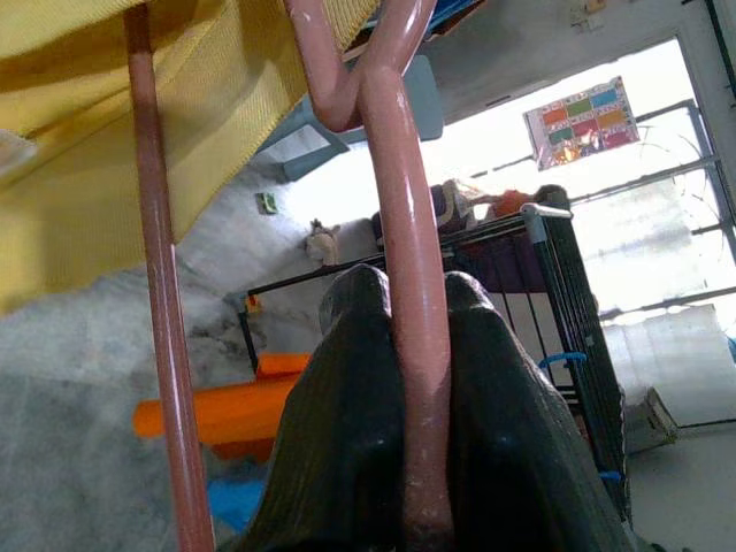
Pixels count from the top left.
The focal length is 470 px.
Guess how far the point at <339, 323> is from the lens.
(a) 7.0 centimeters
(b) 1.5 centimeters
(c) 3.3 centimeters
(a)
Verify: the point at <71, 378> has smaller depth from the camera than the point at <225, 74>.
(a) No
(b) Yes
(a)
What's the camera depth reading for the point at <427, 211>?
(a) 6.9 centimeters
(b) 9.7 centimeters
(a)
